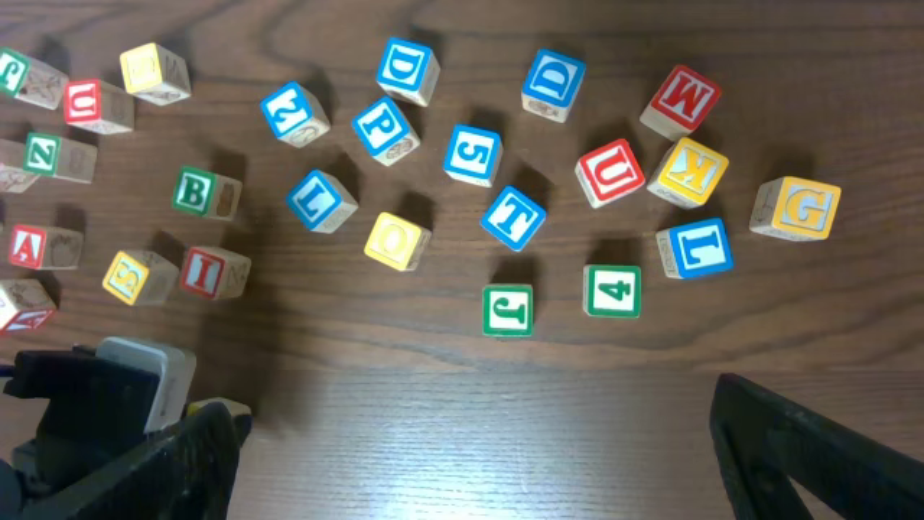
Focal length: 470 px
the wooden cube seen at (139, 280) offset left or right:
left: 226 millimetres
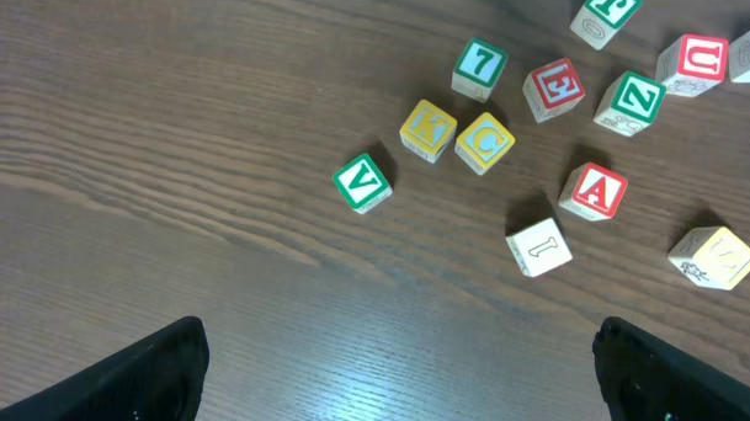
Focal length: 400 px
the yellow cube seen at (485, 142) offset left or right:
right: 60 millimetres
